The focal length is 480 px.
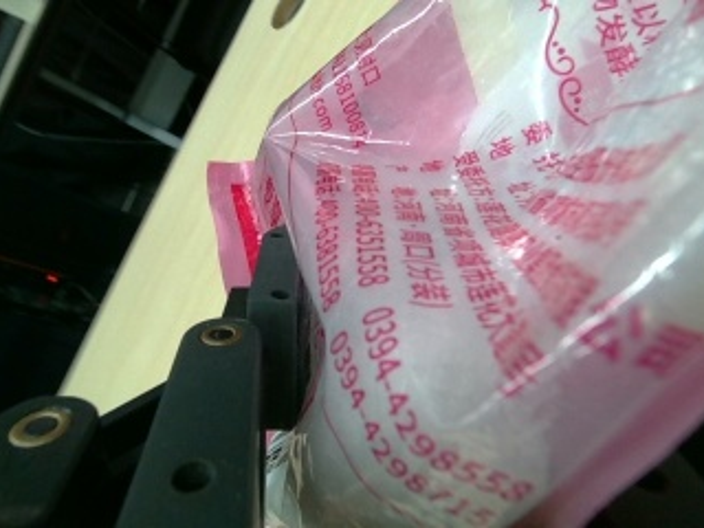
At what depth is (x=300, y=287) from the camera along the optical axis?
95 mm

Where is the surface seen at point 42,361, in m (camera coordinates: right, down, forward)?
(-0.892, 0.283, 1.316)

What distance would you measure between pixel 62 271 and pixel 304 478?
2035mm

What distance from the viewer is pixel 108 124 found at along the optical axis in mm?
1640

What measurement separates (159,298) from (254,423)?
39.5 centimetres

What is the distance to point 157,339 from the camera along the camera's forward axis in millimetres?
400

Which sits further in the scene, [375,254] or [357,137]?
[357,137]

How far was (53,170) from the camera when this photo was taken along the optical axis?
1.751 m

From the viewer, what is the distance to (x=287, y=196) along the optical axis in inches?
4.24

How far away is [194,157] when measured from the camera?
0.462 metres

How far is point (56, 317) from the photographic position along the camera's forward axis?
4.673 feet

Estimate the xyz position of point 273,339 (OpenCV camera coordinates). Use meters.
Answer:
(-0.014, 0.014, 0.087)

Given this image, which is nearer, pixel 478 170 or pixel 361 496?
pixel 361 496

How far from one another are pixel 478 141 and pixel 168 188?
1.449ft

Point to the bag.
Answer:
(515, 254)

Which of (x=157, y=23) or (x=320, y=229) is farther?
(x=157, y=23)

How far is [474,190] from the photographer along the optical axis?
0.095m

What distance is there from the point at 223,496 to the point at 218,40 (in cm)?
120.7
